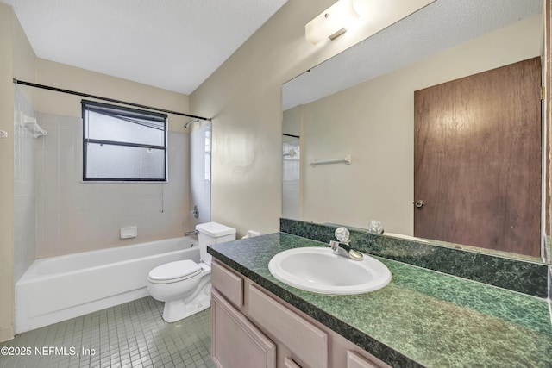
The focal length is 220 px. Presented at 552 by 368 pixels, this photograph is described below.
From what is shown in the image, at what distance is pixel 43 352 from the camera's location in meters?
1.50

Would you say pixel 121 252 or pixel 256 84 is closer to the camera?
pixel 256 84

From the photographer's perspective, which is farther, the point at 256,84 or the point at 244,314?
the point at 256,84

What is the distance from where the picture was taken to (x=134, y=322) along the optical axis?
1822 millimetres

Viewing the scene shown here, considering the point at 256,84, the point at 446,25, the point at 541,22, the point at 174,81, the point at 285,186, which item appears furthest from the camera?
the point at 174,81

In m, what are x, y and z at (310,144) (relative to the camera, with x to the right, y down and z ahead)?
(0.23, -0.26, 1.42)

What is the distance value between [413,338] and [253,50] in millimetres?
2196

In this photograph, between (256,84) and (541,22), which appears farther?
(256,84)

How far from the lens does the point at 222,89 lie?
2.46 m

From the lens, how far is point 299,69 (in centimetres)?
150

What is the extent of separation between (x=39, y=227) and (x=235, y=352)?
2.66m

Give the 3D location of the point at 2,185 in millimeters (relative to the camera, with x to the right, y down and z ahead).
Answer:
(-2050, 13, 1640)

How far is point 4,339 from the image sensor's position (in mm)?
1624

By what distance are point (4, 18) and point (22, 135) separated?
87 cm

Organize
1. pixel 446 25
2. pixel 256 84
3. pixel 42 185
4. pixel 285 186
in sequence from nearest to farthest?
pixel 446 25
pixel 285 186
pixel 256 84
pixel 42 185

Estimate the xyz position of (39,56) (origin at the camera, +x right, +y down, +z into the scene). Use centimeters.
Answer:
(-248, -134, 229)

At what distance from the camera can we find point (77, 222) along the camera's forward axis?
8.36 feet

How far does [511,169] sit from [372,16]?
0.93 meters

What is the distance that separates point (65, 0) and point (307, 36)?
1.79 metres

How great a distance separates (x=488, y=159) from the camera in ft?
2.52

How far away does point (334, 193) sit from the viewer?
1291 millimetres

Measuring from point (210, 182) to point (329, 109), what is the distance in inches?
74.3

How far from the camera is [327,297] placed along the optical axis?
0.68 m
